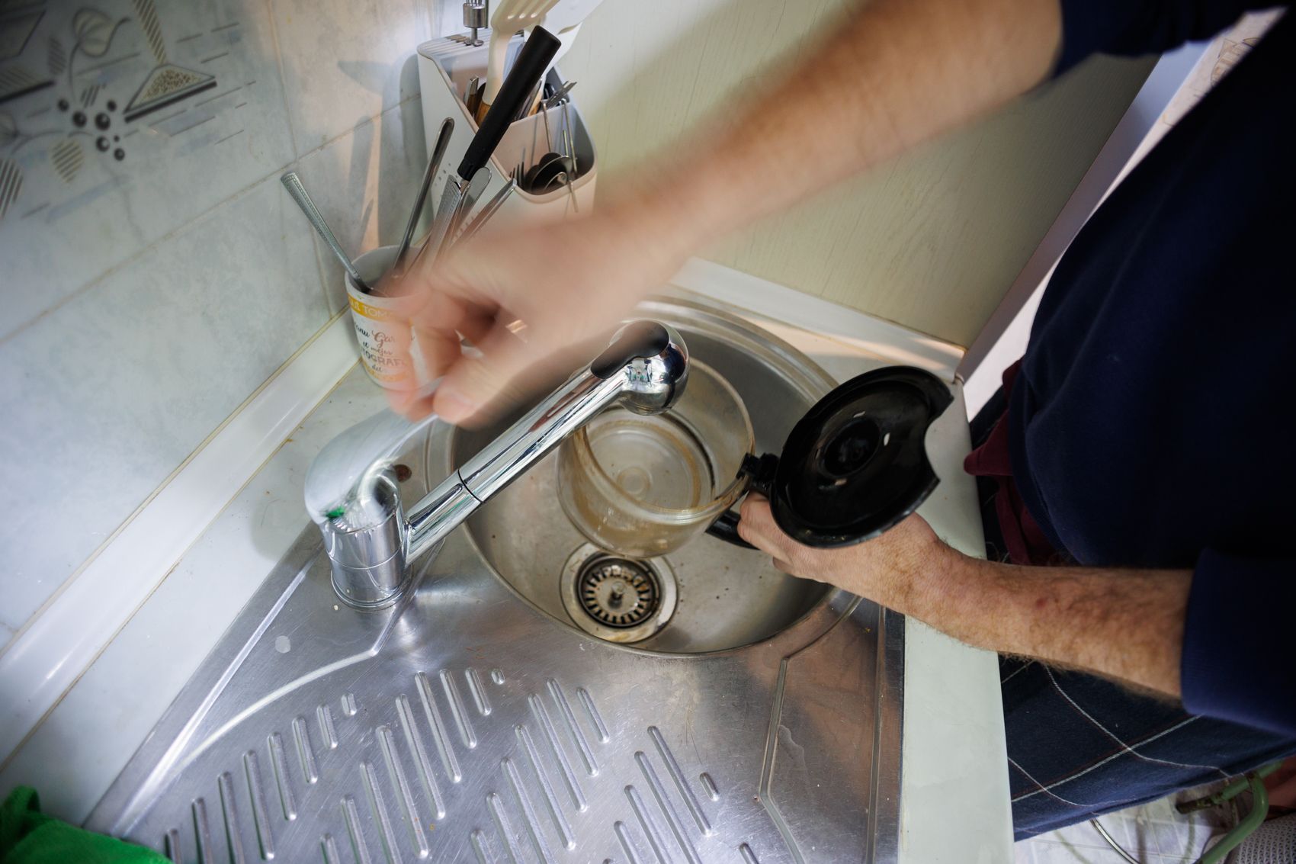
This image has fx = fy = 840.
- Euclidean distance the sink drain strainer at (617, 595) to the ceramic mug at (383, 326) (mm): 307
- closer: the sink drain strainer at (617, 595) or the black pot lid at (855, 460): black pot lid
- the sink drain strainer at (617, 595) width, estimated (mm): 101
